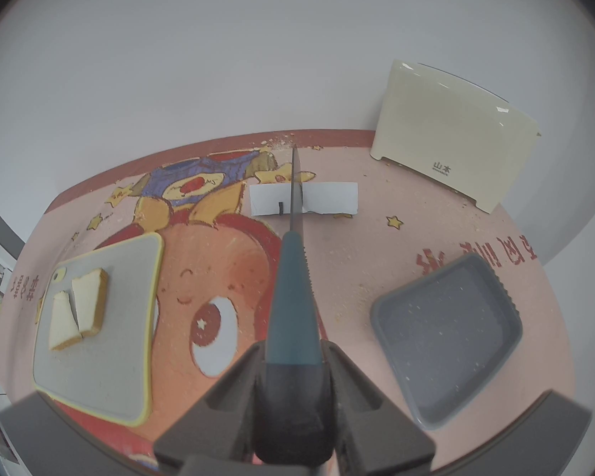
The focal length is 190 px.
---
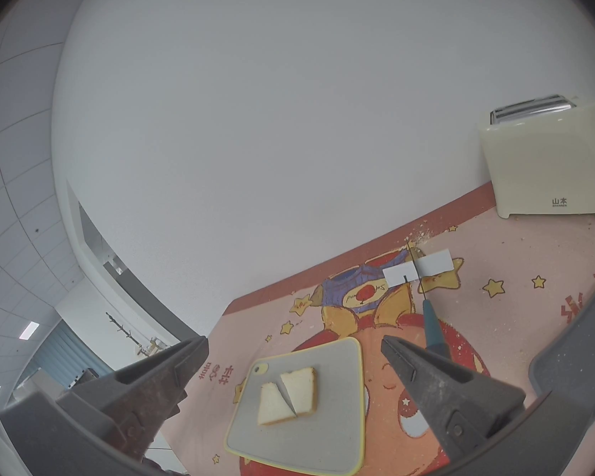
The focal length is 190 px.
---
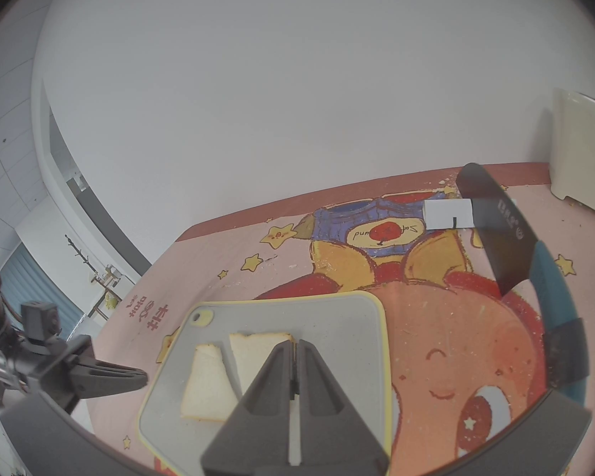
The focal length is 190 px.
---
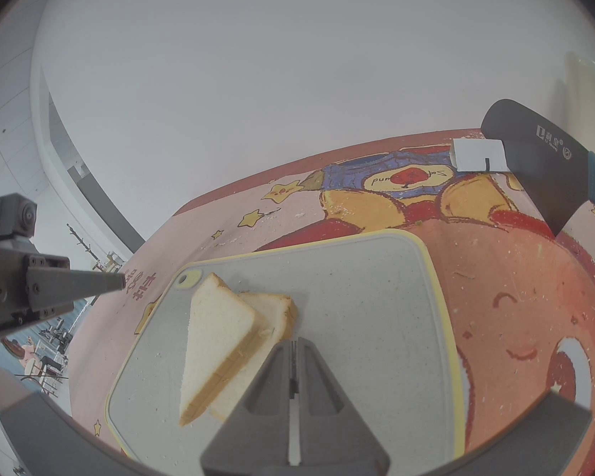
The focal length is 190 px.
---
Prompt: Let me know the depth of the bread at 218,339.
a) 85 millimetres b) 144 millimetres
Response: a) 85 millimetres

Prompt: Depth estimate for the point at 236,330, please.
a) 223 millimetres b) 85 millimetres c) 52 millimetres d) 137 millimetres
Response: b) 85 millimetres

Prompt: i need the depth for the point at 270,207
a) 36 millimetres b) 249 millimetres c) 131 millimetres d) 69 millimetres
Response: b) 249 millimetres

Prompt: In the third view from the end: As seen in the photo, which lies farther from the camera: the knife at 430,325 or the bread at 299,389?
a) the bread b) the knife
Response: a) the bread

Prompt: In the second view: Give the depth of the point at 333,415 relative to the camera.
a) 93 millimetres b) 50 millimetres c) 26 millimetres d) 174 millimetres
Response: d) 174 millimetres

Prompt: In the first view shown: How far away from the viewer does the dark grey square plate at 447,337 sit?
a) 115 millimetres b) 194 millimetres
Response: a) 115 millimetres

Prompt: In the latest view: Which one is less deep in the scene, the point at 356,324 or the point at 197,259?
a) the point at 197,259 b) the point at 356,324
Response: b) the point at 356,324

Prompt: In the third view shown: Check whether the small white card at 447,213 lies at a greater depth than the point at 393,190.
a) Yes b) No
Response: b) No

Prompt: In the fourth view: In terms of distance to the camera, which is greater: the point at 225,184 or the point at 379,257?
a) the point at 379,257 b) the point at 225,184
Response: b) the point at 225,184

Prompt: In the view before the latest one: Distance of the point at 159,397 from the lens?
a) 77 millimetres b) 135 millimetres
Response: b) 135 millimetres

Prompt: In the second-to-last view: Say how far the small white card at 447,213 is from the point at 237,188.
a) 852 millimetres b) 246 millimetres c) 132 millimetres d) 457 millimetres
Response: d) 457 millimetres

